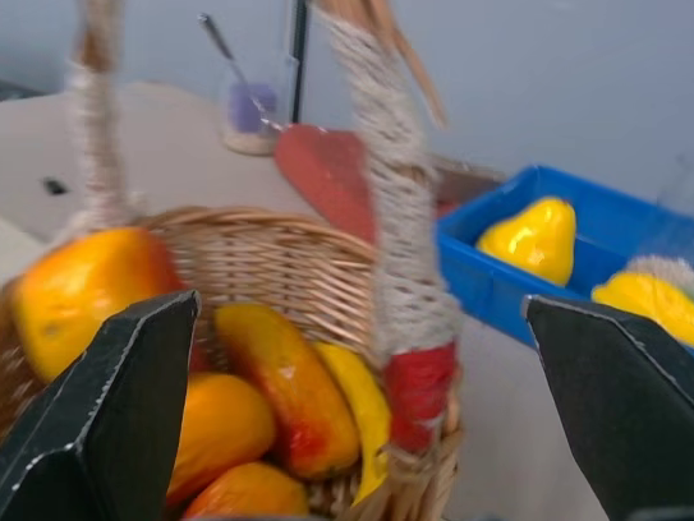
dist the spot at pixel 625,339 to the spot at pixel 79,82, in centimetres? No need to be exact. 21
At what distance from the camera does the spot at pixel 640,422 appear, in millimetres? 71
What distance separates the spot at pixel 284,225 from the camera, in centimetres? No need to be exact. 29
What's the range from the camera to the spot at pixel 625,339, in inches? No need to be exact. 3
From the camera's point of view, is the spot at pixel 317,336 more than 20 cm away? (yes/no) Yes
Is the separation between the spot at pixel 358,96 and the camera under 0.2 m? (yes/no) Yes
